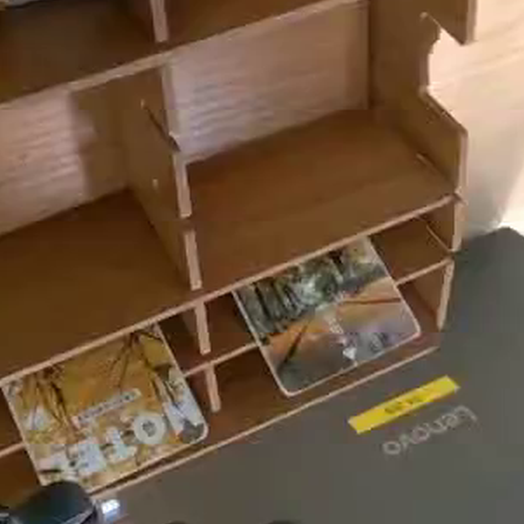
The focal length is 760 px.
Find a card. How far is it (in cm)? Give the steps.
Position in the image: (326, 312)
Opposite edges: (262, 345), (393, 280)
Apparent span = √((393 - 262)² + (345 - 280)²) = 146 px
Real span ≈ 5.1 cm
Depth = focal length · real span / apparent span = 760 · 5.1 / 146 = 26.5 cm
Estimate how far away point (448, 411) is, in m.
0.423
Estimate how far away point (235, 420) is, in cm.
25.6
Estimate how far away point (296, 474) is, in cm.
40.5
